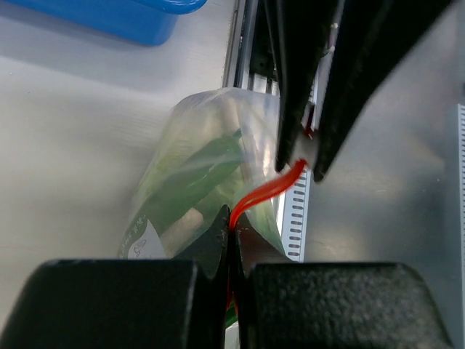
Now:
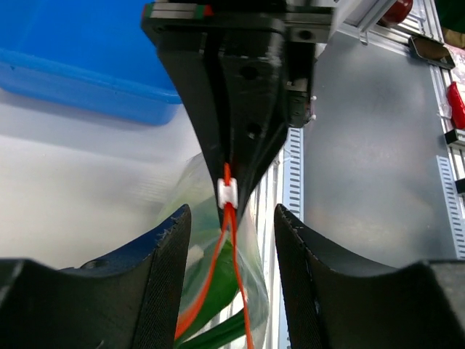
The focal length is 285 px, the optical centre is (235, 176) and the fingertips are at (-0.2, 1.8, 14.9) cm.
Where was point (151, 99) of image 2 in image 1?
[148, 6]
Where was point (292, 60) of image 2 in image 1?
out of view
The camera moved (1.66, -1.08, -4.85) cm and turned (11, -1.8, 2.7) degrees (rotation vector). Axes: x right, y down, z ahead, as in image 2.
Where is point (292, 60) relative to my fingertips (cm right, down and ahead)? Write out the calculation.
Match in image 1: out of view, so can't triangulate
Depth by eye ≈ 14.6 cm
Right of the camera = (x - centre x) · depth / focal length = (292 - 235) · 14.6 / 285 = 2.9 cm
Down from the camera = (y - centre y) · depth / focal length = (60 - 176) · 14.6 / 285 = -5.9 cm
Offset = (right, down, depth) - fingertips = (2.9, -5.9, 14.6) - (-0.2, 1.8, 14.9) = (3.1, -7.7, -0.3) cm
If I closed now, would that point be between the fingertips? no
